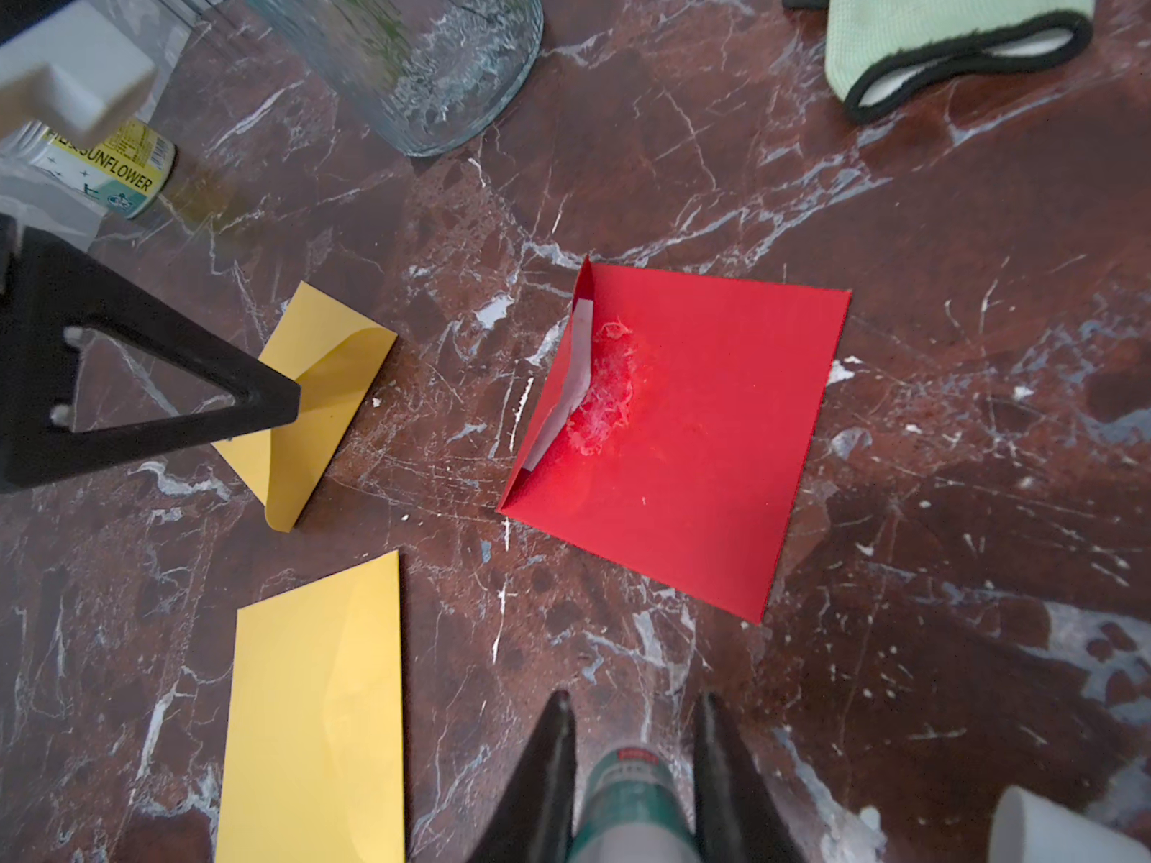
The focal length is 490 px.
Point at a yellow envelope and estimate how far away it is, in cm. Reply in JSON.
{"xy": [314, 732], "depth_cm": 20.9}
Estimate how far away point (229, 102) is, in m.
0.447
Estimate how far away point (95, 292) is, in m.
0.141
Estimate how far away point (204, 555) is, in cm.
27.6
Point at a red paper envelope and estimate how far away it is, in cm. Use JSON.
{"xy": [659, 462], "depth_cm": 17.9}
